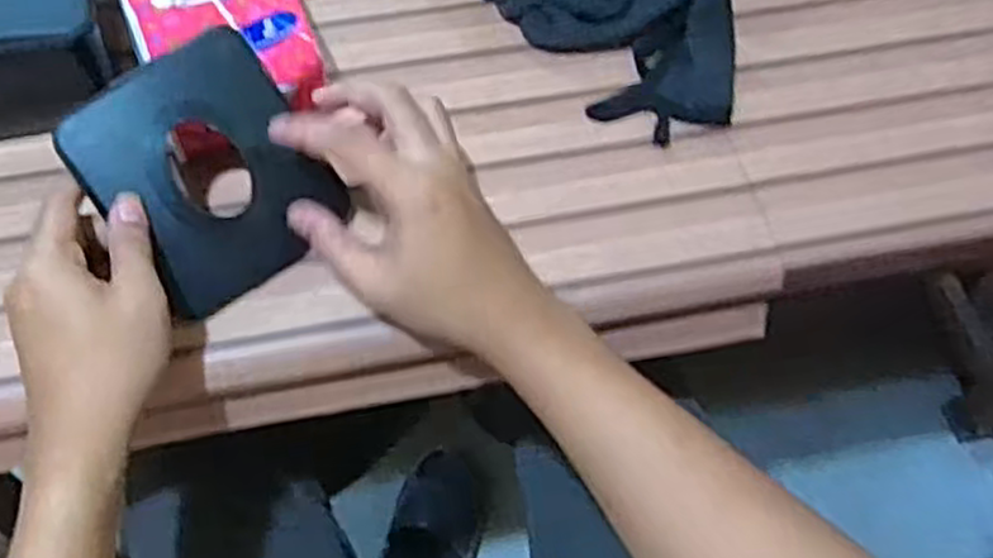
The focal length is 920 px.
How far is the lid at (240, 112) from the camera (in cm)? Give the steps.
Edge pixels: (132, 71), (272, 280)
Physical size ~ 13.6 cm
Size in pixels = sqrt((272 - 132)**2 + (280 - 71)**2) = 252 px
Depth = focal length * physical size / size in pixels = 920 * 13.6 / 252 = 49.7 cm
